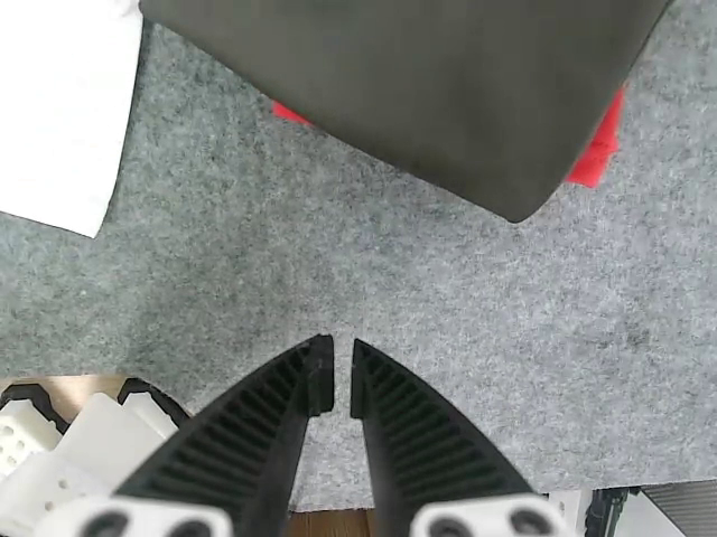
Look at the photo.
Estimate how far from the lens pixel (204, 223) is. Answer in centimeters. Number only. 23.3
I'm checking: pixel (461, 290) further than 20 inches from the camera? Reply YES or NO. NO
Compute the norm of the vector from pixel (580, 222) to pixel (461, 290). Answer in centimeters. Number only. 6.9
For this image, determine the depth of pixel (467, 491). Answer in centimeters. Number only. 8.2
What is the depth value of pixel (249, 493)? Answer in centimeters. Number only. 8.2
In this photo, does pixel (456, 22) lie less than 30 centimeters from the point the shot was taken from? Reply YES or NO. YES
